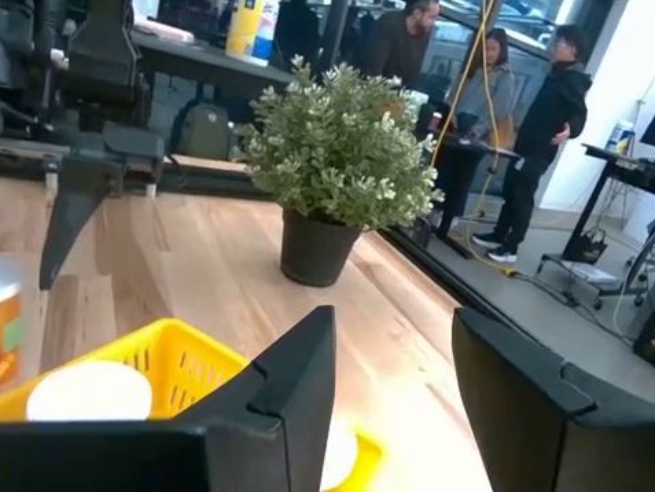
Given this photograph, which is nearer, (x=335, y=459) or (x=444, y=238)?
(x=335, y=459)

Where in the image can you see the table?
(441,355)

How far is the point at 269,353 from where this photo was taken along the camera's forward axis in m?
0.080

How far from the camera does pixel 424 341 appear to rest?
1.405 ft

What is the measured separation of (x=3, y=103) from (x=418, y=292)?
416 millimetres

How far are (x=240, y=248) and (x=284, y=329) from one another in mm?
156

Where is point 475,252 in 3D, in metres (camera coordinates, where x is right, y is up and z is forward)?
(1.103, -0.046, 3.245)

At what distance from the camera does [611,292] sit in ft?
9.648

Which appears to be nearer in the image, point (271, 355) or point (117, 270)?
point (271, 355)

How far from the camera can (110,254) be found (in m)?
0.433

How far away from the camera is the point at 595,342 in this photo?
8.007 ft

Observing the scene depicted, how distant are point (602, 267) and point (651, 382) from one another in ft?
4.387

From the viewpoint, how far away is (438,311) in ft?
1.619

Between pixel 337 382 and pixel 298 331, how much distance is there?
269 millimetres

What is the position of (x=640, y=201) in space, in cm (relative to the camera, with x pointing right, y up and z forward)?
(257.1, 36.6, 346.9)

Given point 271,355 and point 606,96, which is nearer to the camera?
point 271,355

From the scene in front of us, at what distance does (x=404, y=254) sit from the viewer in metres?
0.621

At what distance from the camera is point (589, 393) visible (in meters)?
0.061
